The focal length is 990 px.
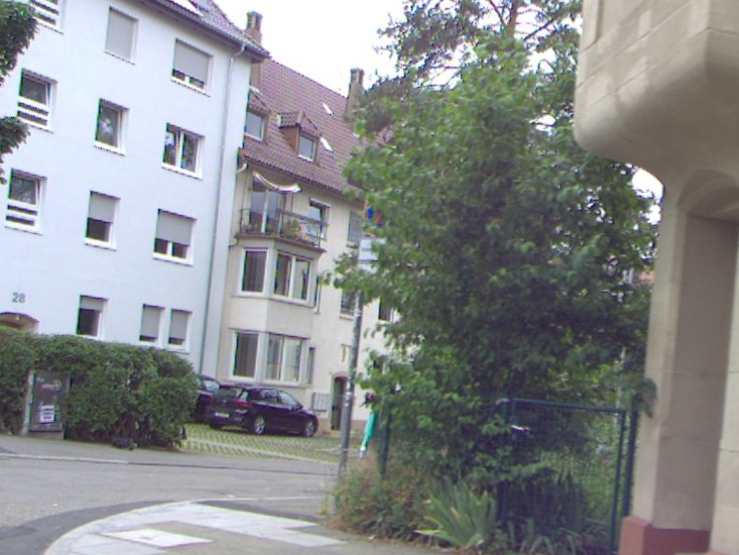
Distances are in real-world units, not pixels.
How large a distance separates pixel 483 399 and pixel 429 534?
3.80ft

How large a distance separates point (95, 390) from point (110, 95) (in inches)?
680

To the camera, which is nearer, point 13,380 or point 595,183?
point 595,183

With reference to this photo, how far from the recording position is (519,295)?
7903 mm

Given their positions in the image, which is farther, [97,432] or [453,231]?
[97,432]

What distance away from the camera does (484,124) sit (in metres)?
7.34

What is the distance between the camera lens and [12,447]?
15021mm

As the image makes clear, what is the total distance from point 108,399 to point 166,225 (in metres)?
17.8

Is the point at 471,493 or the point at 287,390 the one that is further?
the point at 287,390

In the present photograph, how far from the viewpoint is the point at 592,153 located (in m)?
7.57

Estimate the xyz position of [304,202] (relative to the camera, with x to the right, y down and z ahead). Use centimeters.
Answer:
(-241, -281, 4061)

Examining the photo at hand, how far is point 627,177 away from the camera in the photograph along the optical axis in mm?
7457

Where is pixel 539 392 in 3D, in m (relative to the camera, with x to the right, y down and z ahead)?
(1.49, 0.95, 8.51)

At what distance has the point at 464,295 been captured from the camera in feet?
27.1

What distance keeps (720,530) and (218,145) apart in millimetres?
32159

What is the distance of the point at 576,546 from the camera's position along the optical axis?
25.4 ft

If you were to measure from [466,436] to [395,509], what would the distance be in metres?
0.87

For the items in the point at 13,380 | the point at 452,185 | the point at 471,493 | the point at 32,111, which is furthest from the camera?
the point at 32,111

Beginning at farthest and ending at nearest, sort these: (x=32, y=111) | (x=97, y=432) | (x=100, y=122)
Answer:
(x=100, y=122) > (x=32, y=111) > (x=97, y=432)

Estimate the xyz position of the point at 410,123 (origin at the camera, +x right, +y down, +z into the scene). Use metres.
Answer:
(0.37, -1.21, 8.38)

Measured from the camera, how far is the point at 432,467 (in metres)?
8.48

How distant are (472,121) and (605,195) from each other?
1238 millimetres

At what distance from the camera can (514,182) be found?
7482mm
